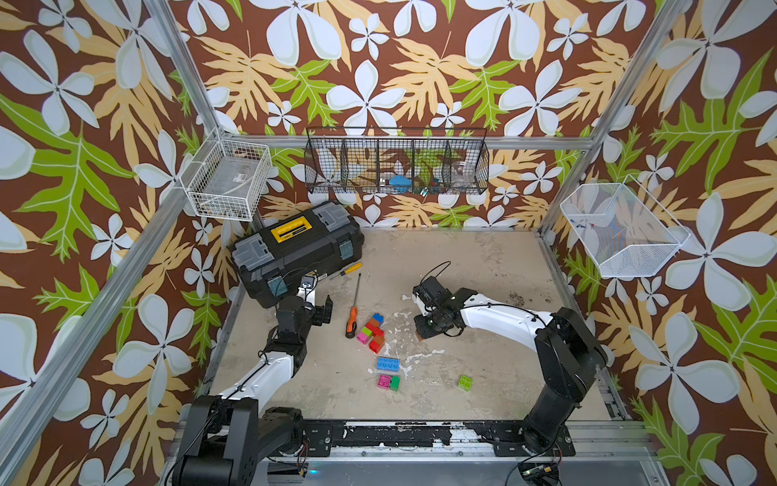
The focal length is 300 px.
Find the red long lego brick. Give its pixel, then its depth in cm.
(376, 330), 92.3 cm
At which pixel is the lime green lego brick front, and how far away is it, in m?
(465, 383), 0.837 m
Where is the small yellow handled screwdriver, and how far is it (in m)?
(349, 270), 1.090 m
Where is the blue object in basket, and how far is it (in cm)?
(401, 184), 96.2 cm
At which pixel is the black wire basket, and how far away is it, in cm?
(398, 161), 101.8 cm
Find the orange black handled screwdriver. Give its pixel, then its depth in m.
(351, 327), 0.928 m
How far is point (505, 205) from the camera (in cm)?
118.0
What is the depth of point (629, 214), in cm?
82.1
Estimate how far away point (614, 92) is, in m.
0.85
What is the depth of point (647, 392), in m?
0.77
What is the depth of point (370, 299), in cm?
101.8
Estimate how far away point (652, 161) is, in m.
0.75
